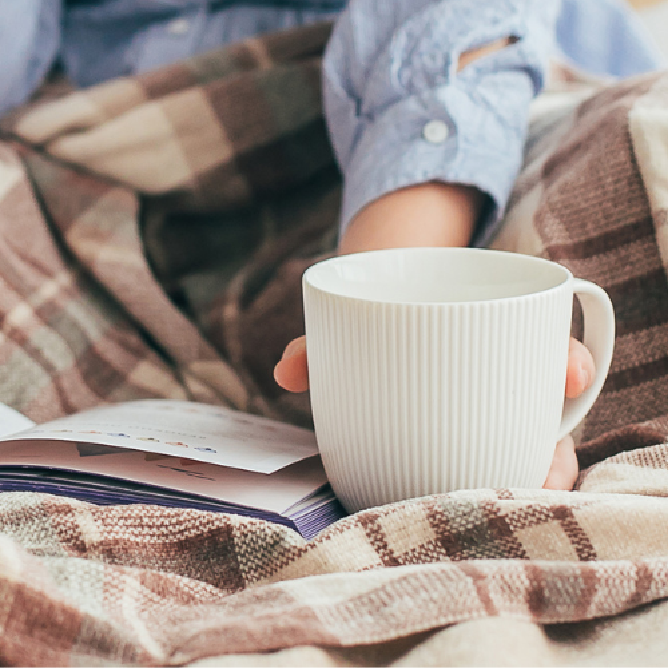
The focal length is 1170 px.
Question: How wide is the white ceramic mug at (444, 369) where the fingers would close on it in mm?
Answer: 103 mm.

